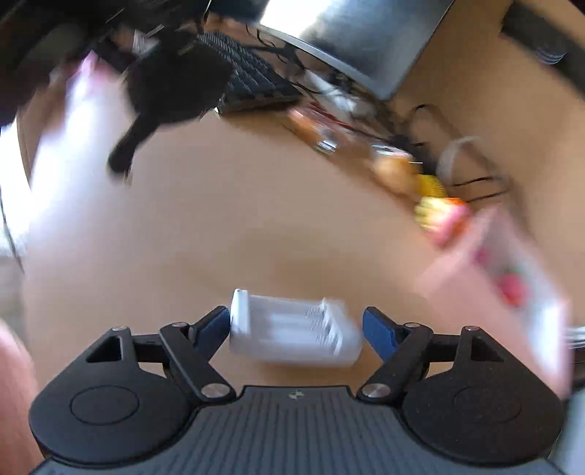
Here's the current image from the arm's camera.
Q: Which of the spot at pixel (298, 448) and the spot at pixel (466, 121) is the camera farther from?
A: spot at pixel (466, 121)
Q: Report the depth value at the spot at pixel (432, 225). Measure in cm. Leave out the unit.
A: 30.2
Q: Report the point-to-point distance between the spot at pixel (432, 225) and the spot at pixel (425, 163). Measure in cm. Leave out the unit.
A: 14.0
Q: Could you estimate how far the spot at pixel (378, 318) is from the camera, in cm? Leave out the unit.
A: 11.2
